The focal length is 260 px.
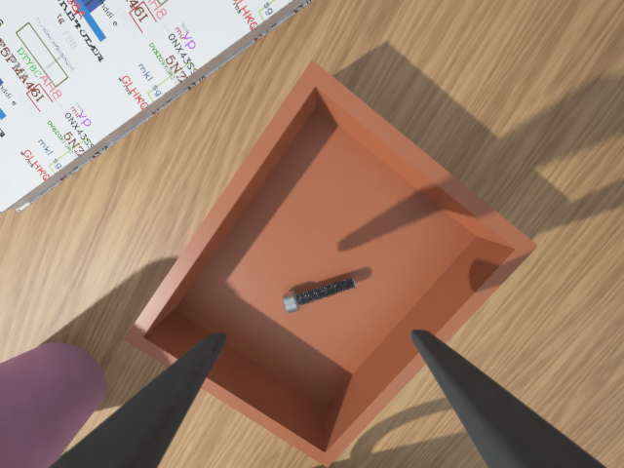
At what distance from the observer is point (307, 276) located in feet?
0.524

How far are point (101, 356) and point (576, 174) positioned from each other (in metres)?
0.318

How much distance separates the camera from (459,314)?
0.427 ft

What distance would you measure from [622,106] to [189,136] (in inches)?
9.47

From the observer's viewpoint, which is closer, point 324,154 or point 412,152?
point 412,152

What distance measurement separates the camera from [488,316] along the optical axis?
0.546 ft

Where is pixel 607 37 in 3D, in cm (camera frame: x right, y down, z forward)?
(15.5, -10.3, 13.6)

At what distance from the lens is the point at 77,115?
0.448 feet

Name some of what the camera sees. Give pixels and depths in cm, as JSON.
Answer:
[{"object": "bolt", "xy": [314, 294], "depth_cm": 15.3}, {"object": "tray", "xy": [317, 238], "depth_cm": 15.5}]

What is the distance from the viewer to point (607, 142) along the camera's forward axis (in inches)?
5.73

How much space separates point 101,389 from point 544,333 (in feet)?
0.971

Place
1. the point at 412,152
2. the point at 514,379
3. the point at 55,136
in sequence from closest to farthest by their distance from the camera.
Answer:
the point at 412,152 < the point at 55,136 < the point at 514,379

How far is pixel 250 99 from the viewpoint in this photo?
144mm

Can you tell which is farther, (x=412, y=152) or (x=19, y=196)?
(x=19, y=196)

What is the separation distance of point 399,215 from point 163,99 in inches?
5.76

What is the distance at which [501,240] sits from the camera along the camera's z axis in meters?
0.126

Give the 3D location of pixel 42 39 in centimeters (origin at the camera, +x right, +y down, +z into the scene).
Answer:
(-13.5, -9.8, 13.0)

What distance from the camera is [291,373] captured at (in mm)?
173
